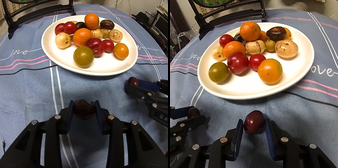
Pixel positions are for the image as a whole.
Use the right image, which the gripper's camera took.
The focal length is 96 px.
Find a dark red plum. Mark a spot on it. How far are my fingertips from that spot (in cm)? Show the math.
Where the fingertips would meet: at (255, 124), depth ~ 12.9 cm
Dark red plum: at (254, 124), depth ~ 11.0 cm
Forward = object depth - fingertip depth = 11.0 - 12.9 = -1.9 cm
Right of the fingertips ~ -0.1 cm
Down from the fingertips ~ -0.5 cm
Distance = sqrt(forward**2 + right**2 + down**2) = sqrt((-1.9)**2 + (-0.1)**2 + (-0.5)**2) = 2.0 cm
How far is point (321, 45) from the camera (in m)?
0.17
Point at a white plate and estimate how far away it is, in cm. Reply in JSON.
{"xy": [249, 91], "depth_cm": 15.3}
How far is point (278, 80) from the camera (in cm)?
13.9
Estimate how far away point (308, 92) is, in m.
0.14
